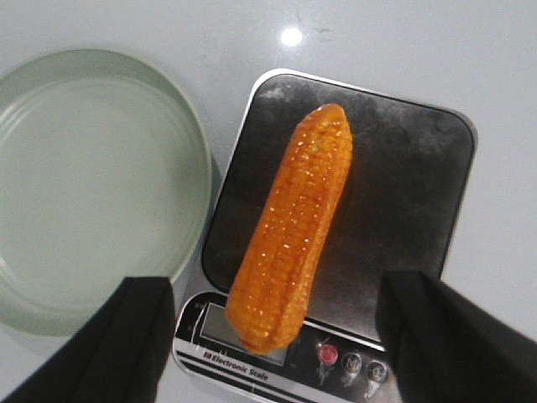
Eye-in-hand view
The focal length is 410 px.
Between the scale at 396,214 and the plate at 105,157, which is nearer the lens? the scale
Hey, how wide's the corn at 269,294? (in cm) about 3.6 cm
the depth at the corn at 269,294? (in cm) about 20.5 cm
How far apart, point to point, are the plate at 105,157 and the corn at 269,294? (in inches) about 6.6 in
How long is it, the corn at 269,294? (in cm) about 13.7 cm
